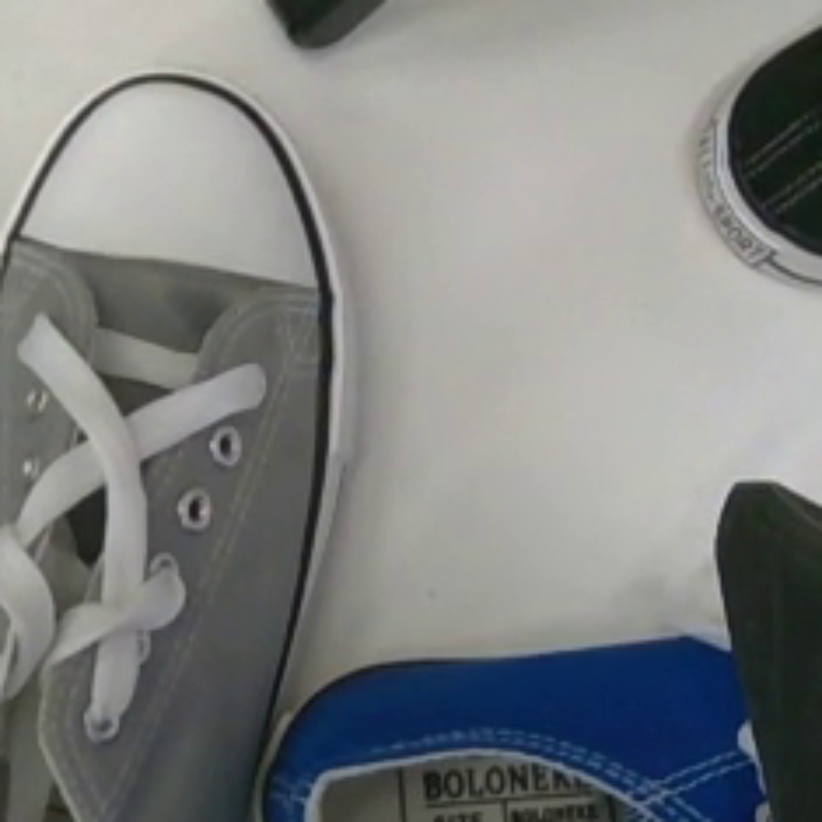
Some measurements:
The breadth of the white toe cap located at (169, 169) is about 0.058 m.
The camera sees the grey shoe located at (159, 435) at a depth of 0.281 m.
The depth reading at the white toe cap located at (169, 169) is 0.320 m.
